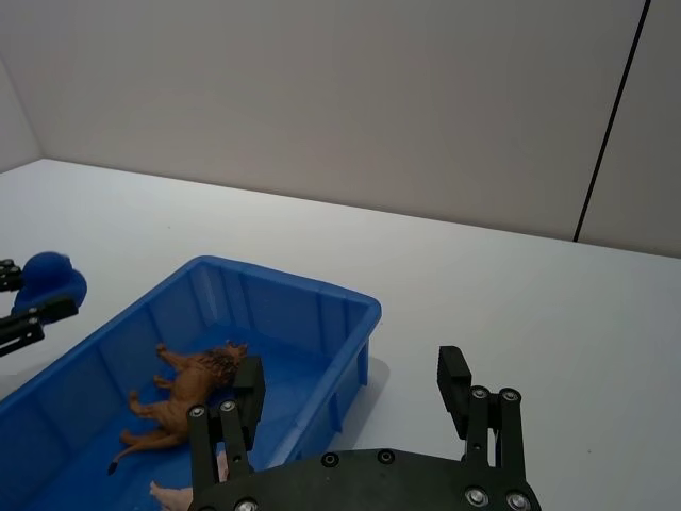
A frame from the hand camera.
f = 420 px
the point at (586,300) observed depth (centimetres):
41
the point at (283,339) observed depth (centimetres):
37
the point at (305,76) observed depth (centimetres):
53
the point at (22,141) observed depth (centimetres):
79
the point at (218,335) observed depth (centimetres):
39
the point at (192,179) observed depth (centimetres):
70
